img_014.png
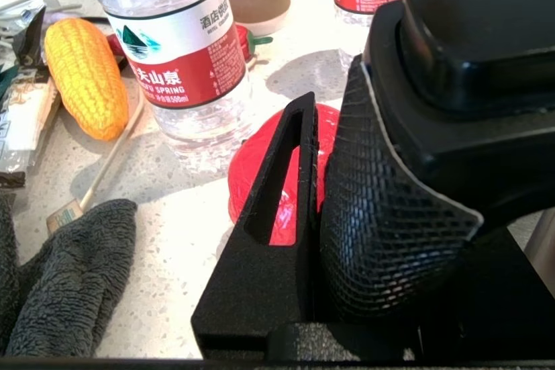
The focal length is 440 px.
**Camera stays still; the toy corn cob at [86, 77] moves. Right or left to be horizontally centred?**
right

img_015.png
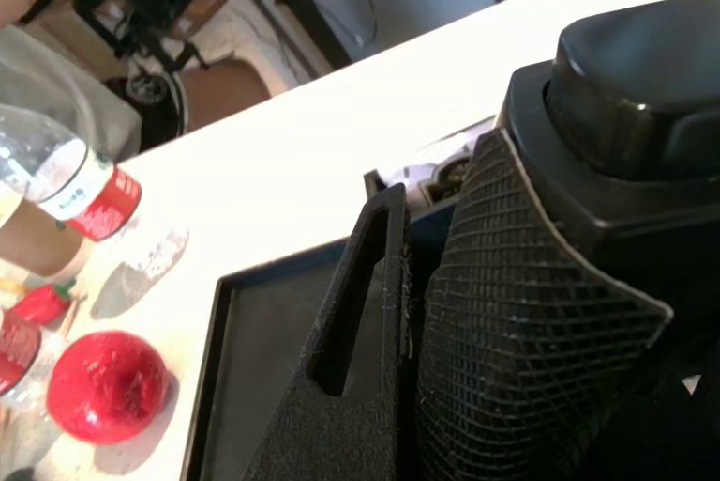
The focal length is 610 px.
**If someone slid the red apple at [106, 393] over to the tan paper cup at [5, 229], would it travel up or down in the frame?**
up

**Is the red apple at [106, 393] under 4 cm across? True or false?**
False

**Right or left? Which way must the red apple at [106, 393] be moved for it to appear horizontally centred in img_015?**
right

